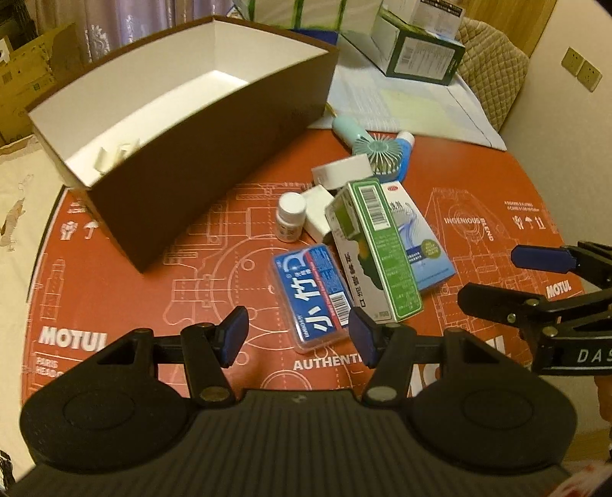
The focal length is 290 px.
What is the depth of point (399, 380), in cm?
6.5
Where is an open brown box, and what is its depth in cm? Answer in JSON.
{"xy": [214, 153], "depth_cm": 24.3}
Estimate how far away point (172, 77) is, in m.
0.382
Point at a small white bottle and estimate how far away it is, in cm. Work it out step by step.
Position in the image: (292, 216)
Opposite edges: (276, 216), (305, 218)
Span in the image = √((305 − 276)² + (218 − 216)²) = 29 px
Real span ≈ 2.6 cm
Distance = focal length × real span / span in the image = 290 × 2.6 / 29 = 26.0 cm
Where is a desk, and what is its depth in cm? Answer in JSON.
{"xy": [214, 291], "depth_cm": 24.4}
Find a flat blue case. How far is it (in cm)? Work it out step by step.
Position in the image: (312, 296)
Opposite edges: (303, 249), (329, 343)
Span in the image = √((329 − 303)² + (343 − 249)²) = 98 px
Real span ≈ 8.1 cm
Distance = focal length × real span / span in the image = 290 × 8.1 / 98 = 24.0 cm
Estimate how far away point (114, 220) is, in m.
0.177
